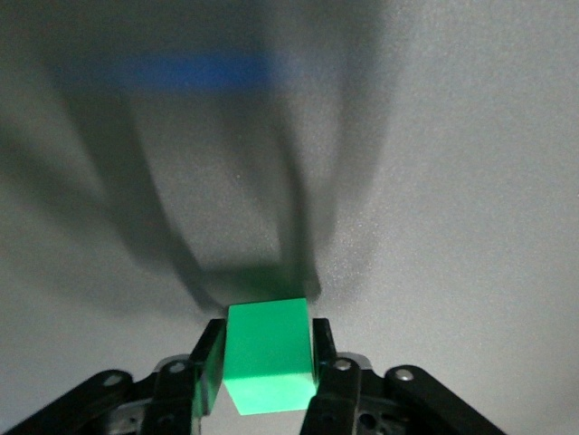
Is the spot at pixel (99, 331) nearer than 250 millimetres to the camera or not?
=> Yes
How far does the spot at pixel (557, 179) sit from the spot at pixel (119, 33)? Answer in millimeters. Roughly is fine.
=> 139
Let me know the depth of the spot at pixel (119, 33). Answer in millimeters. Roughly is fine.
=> 83
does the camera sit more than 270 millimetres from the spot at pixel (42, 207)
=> No
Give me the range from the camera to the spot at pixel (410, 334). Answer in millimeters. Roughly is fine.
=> 177
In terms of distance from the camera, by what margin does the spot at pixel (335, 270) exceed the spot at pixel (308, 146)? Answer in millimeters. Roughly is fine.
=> 37
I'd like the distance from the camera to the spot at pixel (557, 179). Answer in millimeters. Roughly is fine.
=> 118
